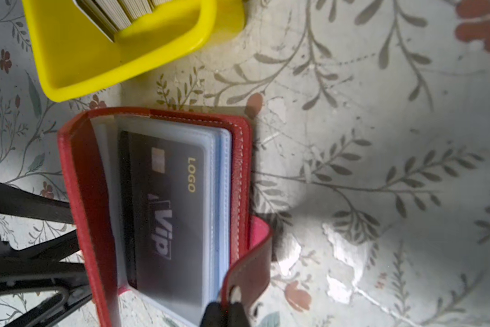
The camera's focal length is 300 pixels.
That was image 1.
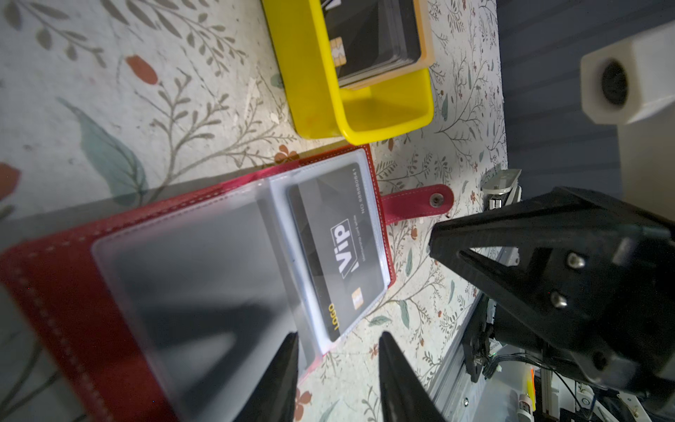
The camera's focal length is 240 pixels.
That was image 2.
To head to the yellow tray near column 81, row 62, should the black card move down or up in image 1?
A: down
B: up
B
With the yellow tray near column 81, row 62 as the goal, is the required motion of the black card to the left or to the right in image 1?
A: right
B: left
B
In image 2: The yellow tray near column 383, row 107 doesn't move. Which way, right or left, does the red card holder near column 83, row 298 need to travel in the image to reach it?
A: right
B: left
A
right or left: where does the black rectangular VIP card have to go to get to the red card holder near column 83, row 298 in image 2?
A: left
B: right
A
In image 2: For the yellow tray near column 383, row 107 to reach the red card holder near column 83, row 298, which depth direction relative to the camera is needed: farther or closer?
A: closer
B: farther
A
